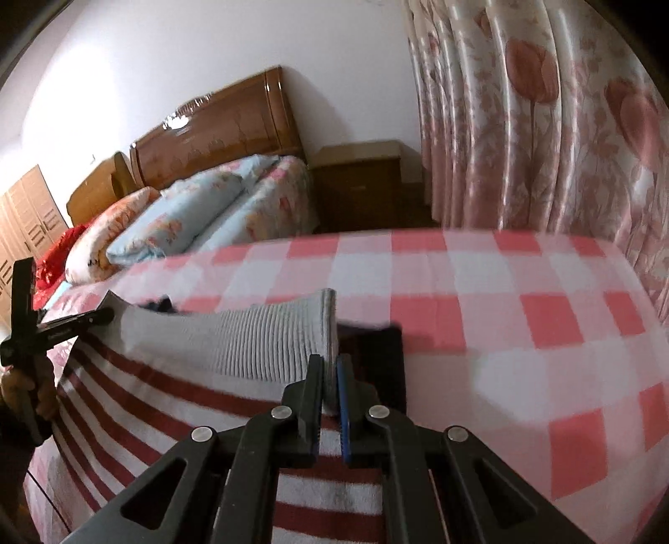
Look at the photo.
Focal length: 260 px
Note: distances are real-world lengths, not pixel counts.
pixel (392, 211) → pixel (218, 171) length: 36.0 inches.
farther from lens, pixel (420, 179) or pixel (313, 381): Pixel (420, 179).
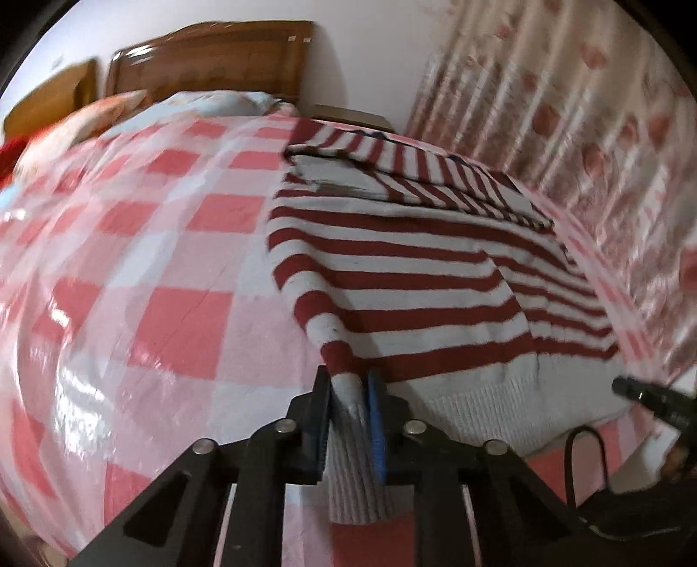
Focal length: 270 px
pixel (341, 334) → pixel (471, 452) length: 3.2 inches.
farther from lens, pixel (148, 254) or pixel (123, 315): Pixel (148, 254).
